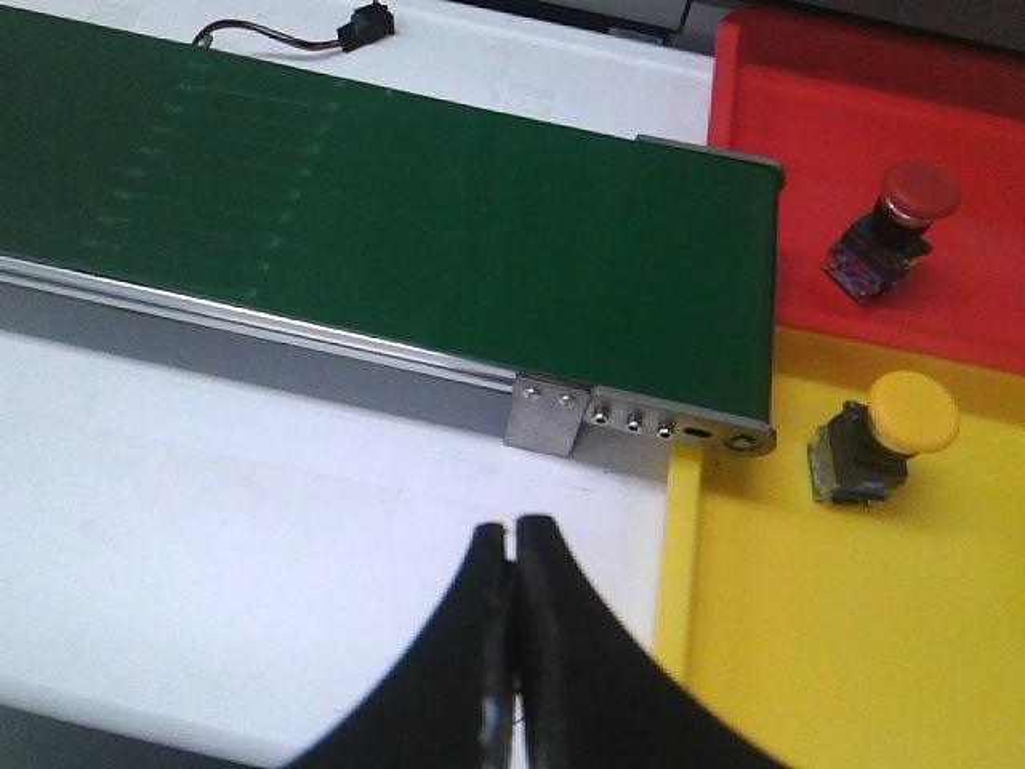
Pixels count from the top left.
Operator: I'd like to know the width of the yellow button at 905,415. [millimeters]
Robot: About 37 mm.
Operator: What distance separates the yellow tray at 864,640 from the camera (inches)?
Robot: About 14.1 in.
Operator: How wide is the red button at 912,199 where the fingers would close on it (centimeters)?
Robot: About 3.7 cm.
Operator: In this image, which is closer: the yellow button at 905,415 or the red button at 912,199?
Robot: The yellow button.
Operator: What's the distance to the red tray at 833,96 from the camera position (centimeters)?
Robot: About 54.1 cm.
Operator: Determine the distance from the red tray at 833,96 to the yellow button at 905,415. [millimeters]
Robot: About 297 mm.
